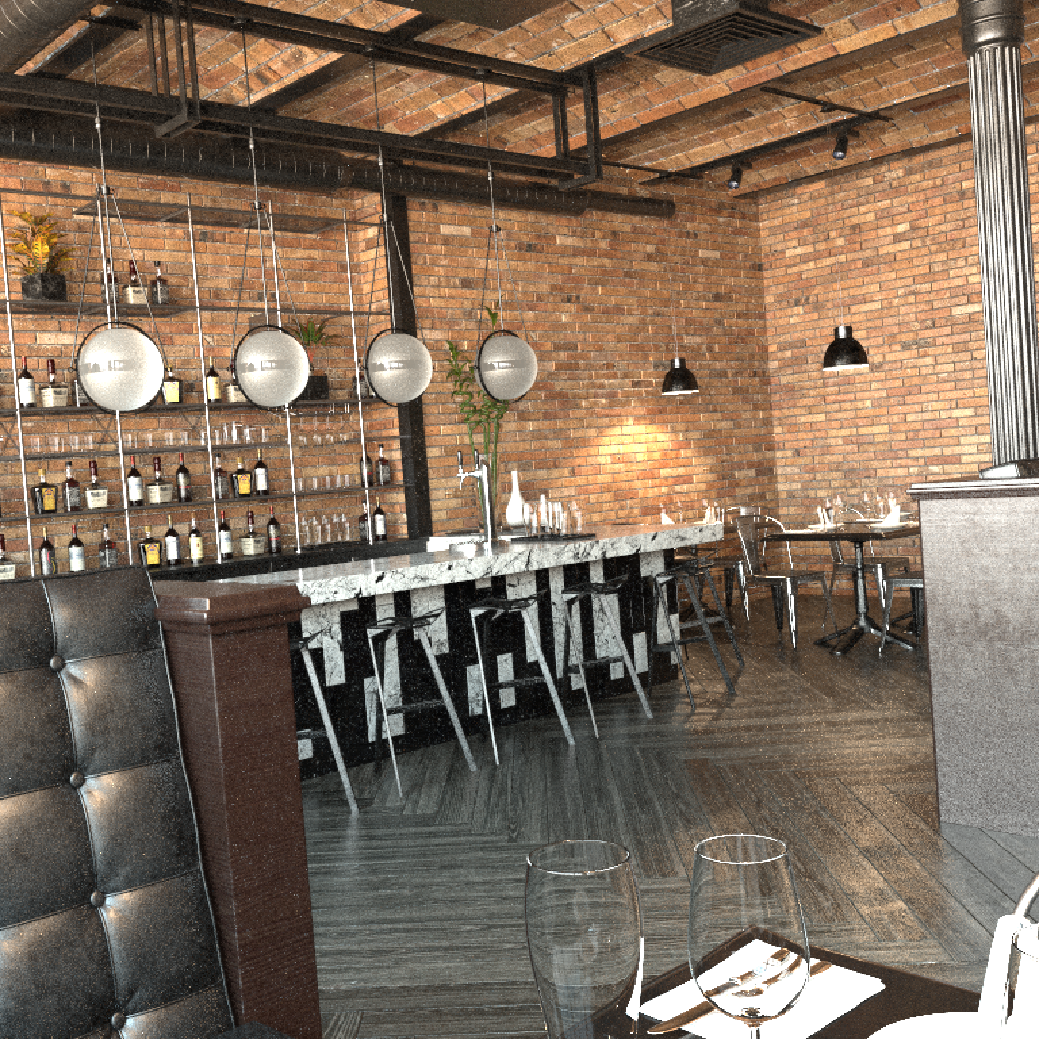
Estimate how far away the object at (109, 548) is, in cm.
680.6
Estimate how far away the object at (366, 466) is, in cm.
800.1
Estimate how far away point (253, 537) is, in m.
7.341
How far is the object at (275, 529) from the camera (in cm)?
752.4
